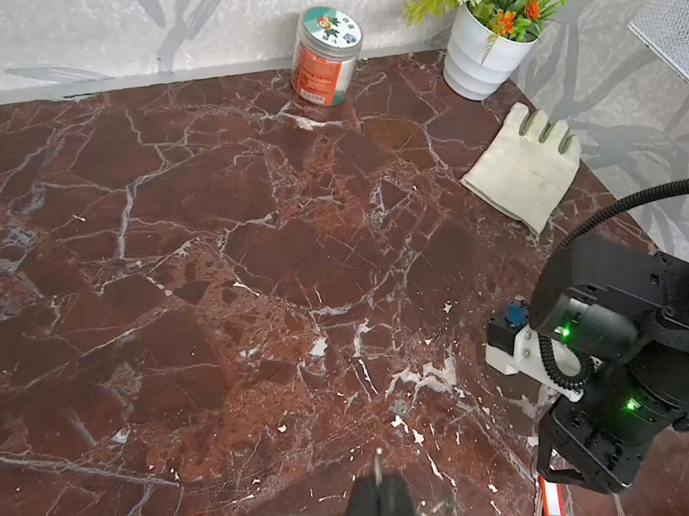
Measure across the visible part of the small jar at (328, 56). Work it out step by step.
Physical size: about 8.0 cm
Edge pixels: (294, 51), (355, 60)
Size in pixels = sqrt((355 - 294)^2 + (60 - 51)^2) = 62 px
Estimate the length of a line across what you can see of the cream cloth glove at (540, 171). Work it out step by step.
Physical size: about 13.2 cm
Edge pixels: (493, 140), (567, 189)
Size in pixels = sqrt((567 - 493)^2 + (189 - 140)^2) = 89 px
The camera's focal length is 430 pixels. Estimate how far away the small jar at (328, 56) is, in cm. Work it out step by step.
Distance from the camera = focal length * physical size / size in pixels = 430 * 8.0 / 62 = 55.5 cm
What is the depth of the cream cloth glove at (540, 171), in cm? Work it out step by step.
Distance from the camera = focal length * physical size / size in pixels = 430 * 13.2 / 89 = 63.8 cm
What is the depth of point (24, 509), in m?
0.300
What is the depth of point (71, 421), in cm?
33.3
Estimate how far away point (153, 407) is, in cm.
35.5
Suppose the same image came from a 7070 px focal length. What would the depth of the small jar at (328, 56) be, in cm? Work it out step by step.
Distance from the camera = focal length * physical size / size in pixels = 7070 * 8.0 / 62 = 912.3 cm
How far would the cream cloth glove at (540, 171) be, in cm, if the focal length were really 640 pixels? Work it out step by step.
Distance from the camera = focal length * physical size / size in pixels = 640 * 13.2 / 89 = 94.9 cm
